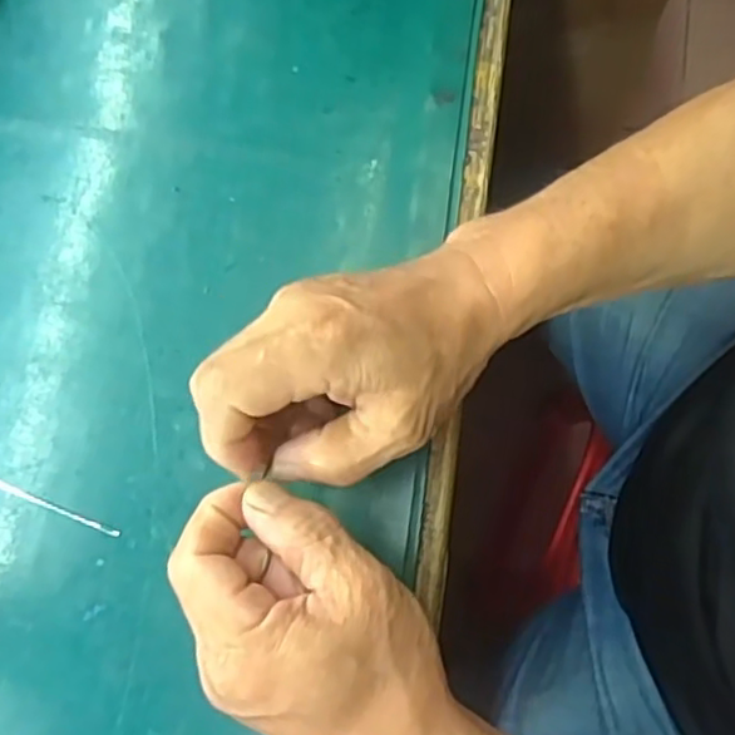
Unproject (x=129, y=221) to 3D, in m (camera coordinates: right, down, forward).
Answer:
(-0.120, -0.075, 0.398)

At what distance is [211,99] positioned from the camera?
0.410 metres

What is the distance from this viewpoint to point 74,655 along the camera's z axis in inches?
14.13

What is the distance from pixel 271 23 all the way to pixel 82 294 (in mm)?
177

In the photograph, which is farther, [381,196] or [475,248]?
[381,196]

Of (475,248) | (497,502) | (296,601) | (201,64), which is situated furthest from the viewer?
(497,502)

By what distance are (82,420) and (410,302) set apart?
0.179m

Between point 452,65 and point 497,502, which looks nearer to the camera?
point 452,65

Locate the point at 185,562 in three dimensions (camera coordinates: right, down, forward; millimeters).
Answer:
(-65, 69, 288)

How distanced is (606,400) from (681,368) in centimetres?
6.3

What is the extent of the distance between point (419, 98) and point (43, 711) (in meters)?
0.334

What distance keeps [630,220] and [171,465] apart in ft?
0.772

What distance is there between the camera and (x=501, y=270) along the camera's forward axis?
31.3 centimetres

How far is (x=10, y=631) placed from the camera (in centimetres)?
36.4

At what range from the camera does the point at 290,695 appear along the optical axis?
270 mm

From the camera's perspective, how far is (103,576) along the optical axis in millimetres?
365

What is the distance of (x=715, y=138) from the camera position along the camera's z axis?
1.037ft

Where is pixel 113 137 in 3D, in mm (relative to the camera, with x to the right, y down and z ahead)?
(-134, -122, 411)

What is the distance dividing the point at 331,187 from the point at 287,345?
0.140 meters

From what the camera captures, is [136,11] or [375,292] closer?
[375,292]

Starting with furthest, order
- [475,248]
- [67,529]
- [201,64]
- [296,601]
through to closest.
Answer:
[201,64] > [67,529] > [475,248] > [296,601]

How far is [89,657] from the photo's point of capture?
14.12 inches

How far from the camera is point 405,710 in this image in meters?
0.279
